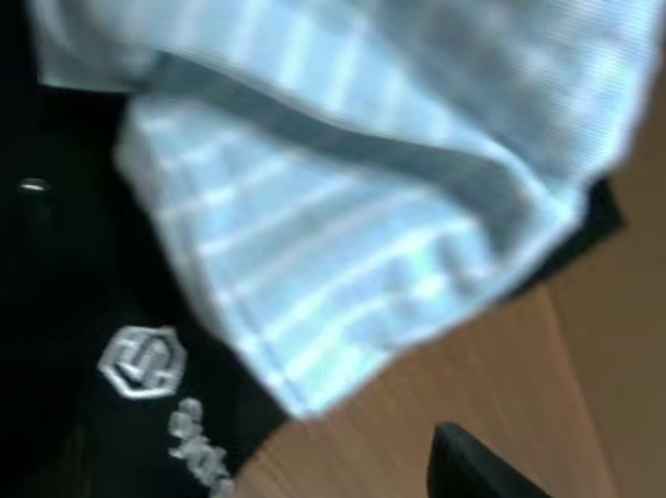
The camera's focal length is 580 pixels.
For the next grasp on the striped cloth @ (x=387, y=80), shift left or shift right?
right
Measured only along the gripper's pointing direction, how far away from the fingertips is the striped cloth? Give it in inches.
about 1.8 inches
Up or down, in the image from the gripper's camera, to point the fingers at the striped cloth?
up
